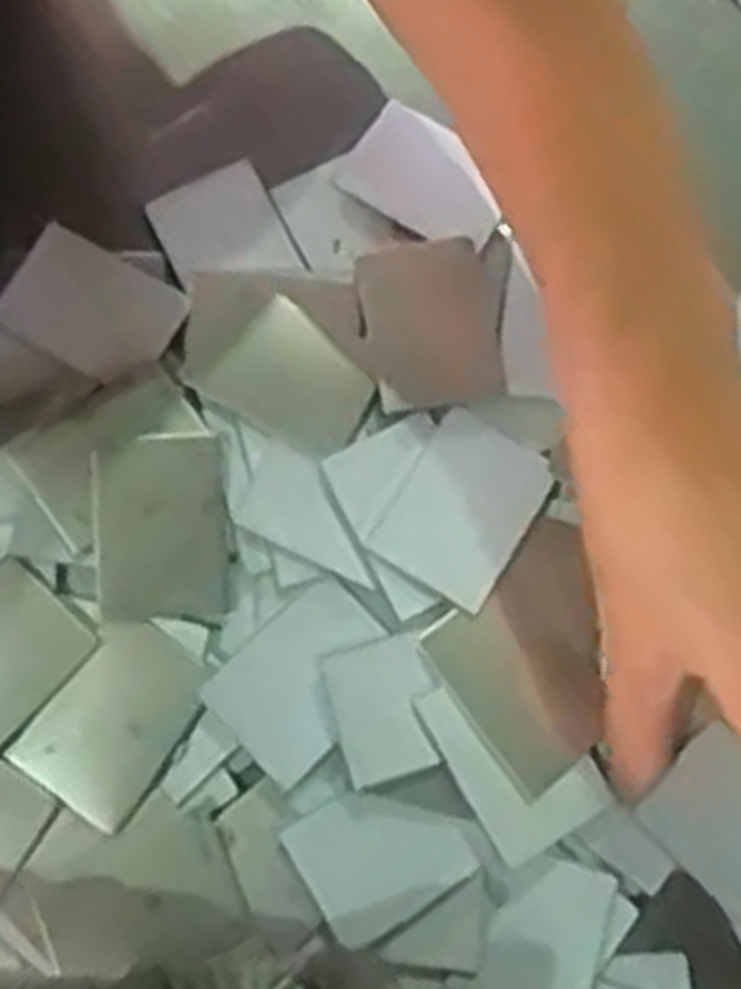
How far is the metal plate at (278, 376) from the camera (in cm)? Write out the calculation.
Edge pixels: (188, 318), (366, 413)
Physical span ≈ 5.6 cm
Span in the image = √((366 - 188)² + (413 - 318)²) = 202 px
Focal length ≈ 1390 px
Distance from the camera = focal length · physical span / span in the image = 1390 · 5.6 / 202 = 38.5 cm
